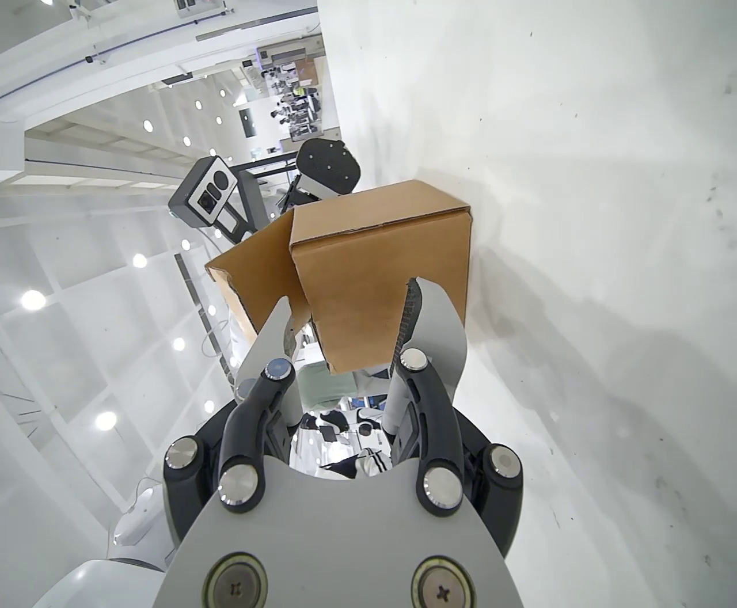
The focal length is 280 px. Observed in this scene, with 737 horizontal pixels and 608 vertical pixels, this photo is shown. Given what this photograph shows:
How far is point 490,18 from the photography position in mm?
71

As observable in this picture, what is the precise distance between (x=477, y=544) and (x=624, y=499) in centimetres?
4.9

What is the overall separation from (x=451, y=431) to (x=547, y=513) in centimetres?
8.7

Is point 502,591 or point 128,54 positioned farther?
point 128,54

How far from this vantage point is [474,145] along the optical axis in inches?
3.96

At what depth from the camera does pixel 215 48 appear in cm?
282.9

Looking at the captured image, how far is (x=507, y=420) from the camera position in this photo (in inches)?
4.94

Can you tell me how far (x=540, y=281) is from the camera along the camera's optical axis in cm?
8.2

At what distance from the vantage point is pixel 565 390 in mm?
80

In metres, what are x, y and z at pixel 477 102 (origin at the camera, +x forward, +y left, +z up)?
(0.090, -0.047, 0.070)

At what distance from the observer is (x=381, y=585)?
0.156 feet

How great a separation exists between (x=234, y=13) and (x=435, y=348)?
4227 mm

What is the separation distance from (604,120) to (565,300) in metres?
0.044

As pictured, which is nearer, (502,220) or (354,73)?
(502,220)

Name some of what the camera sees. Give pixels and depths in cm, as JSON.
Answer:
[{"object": "carton", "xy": [368, 258], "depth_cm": 12.5}]

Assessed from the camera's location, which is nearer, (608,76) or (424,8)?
(608,76)

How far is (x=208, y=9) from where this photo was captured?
2672 mm

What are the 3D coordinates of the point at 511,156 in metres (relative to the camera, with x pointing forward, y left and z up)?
(0.081, -0.052, 0.046)
